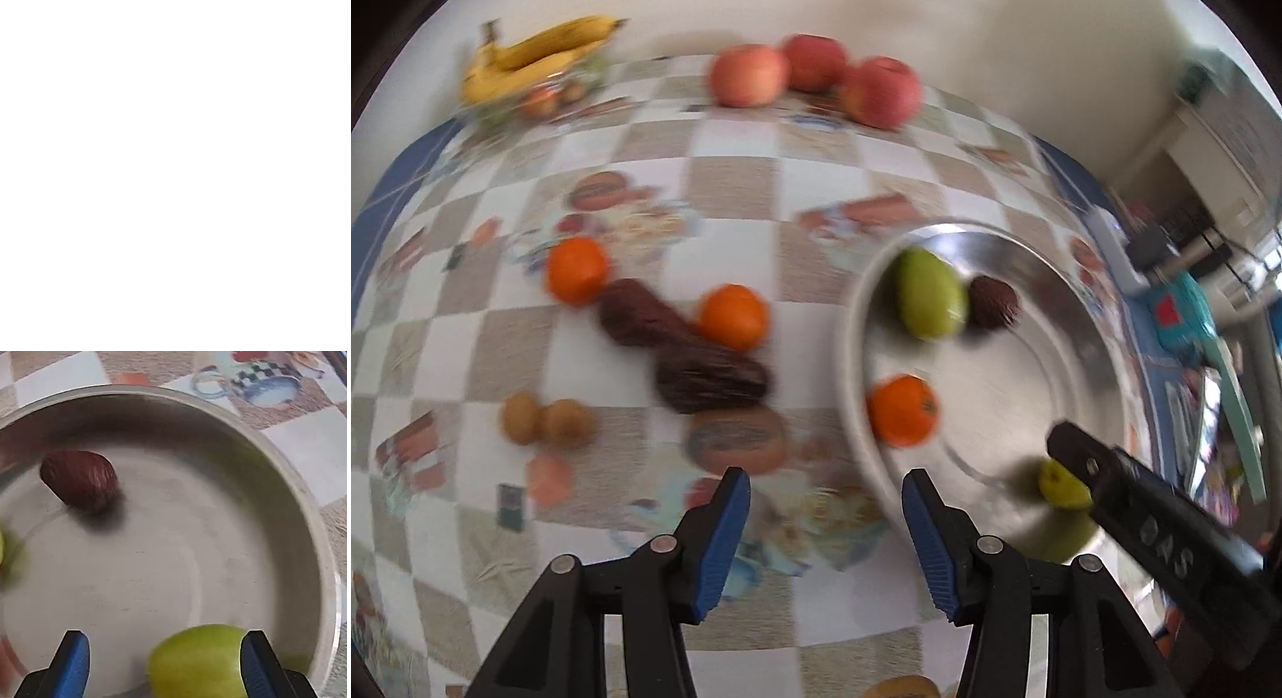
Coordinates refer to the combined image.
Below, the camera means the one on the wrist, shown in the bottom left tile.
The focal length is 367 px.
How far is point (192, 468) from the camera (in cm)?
20.0
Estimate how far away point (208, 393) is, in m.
0.223
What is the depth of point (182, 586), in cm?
18.3
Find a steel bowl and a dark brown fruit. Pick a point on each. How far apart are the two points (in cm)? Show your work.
Steel bowl: at (313, 518), depth ≈ 15.3 cm
Dark brown fruit: at (80, 482), depth ≈ 18.7 cm
Offset across the image ≈ 11.2 cm
Depth offset = 18.7 - 15.3 = 3.4 cm
Straight-line distance = sqrt(offset across the image^2 + depth offset^2) = sqrt(11.2^2 + 3.4^2) = 11.7 cm
